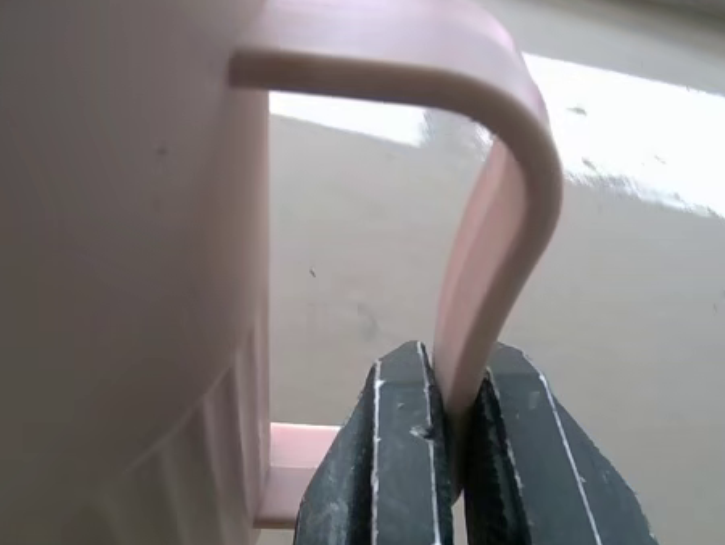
(1) Could you tell me how far apart point (x=237, y=87) and point (x=237, y=445) really are?
[a] 0.096 m [b] 0.180 m [c] 0.028 m [d] 0.051 m
Solution: [d]
(2) Could you tell me how far apart point (x=179, y=371) and point (x=310, y=316) really are?
[a] 0.097 m [b] 0.184 m [c] 0.349 m
Solution: [a]
(3) Could you tell me how far apart point (x=385, y=515) and point (x=516, y=166) really are?
[a] 0.022 m [b] 0.036 m
Solution: [b]
